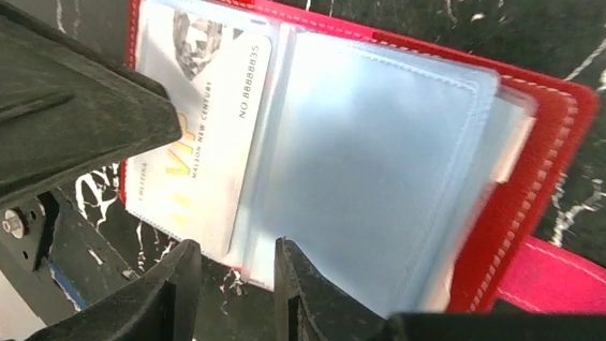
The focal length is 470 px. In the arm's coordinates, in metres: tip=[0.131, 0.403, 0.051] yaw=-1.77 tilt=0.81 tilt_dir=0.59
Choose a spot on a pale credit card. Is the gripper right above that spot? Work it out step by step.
Pale credit card: pixel (202, 56)
Spot straight below the gripper: (274, 227)
Gap right in the picture: about -0.030 m
Gap up in the picture: about 0.058 m
Picture right, in the arm's axes = (cos(yaw), sin(yaw)) = (cos(-1.77), sin(-1.77)) = (-0.198, -0.980)
Picture up, in the arm's axes = (-sin(yaw), cos(yaw)) = (0.980, -0.198)
Move = gap right * picture right + gap up * picture up = -0.030 * (-0.198, -0.980) + 0.058 * (0.980, -0.198) = (0.063, 0.018) m
Goal = tip + move = (0.131, 0.403) + (0.063, 0.018) = (0.194, 0.421) m
Distance to move = sqrt(0.063^2 + 0.018^2) = 0.066 m
Lined up (within 0.02 m)? 0.066 >= 0.02, so no
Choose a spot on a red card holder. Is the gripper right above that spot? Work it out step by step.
Red card holder: pixel (565, 99)
Spot straight below the gripper: (274, 227)
Gap right in the picture: about 0.079 m
Gap up in the picture: about 0.052 m
Picture right, in the arm's axes = (cos(yaw), sin(yaw)) = (cos(-1.77), sin(-1.77)) = (-0.198, -0.980)
Picture up, in the arm's axes = (-sin(yaw), cos(yaw)) = (0.980, -0.198)
Move = gap right * picture right + gap up * picture up = 0.079 * (-0.198, -0.980) + 0.052 * (0.980, -0.198) = (0.035, -0.088) m
Goal = tip + move = (0.131, 0.403) + (0.035, -0.088) = (0.166, 0.315) m
Distance to move = sqrt(0.035^2 + (-0.088)^2) = 0.095 m
Lined up (within 0.02 m)? 0.095 >= 0.02, so no
